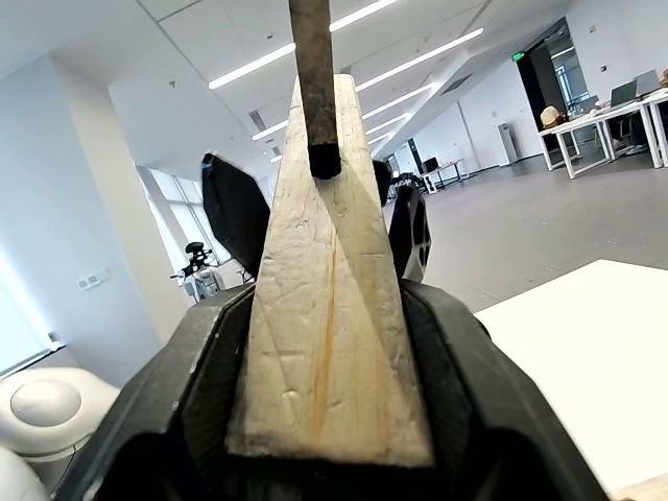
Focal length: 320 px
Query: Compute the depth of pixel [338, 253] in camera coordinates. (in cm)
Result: 8.6
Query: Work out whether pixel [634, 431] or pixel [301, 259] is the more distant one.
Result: pixel [634, 431]
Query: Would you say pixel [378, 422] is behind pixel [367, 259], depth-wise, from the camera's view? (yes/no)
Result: no
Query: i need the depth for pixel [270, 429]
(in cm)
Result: 6.3
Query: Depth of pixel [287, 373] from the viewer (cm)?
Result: 6.8
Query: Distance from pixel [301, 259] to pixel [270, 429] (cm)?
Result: 4.2
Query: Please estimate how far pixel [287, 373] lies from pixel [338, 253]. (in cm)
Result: 3.4
